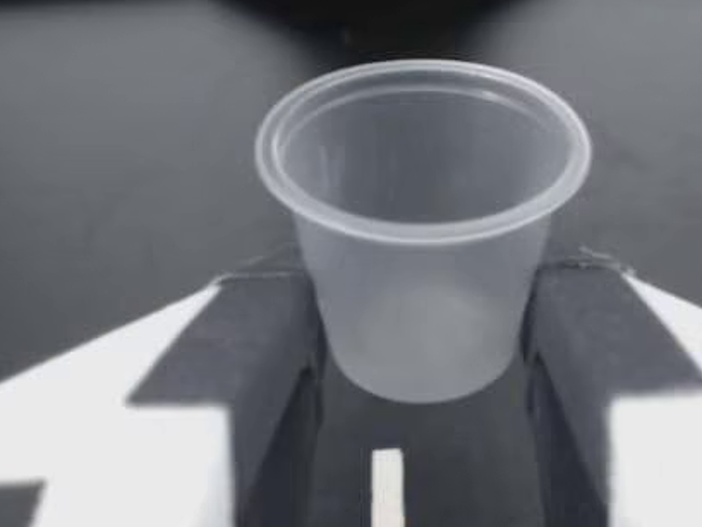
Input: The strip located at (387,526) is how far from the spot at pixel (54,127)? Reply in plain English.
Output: Close to 25.7 centimetres.
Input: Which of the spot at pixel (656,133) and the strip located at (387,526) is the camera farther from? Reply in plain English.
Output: The spot at pixel (656,133) is further away.
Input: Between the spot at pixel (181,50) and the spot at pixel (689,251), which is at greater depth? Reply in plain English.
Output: The spot at pixel (181,50) is further.
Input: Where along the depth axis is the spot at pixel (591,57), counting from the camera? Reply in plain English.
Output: The camera is 48.1 centimetres from the spot at pixel (591,57).
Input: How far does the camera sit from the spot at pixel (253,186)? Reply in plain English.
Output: Around 43.7 centimetres.
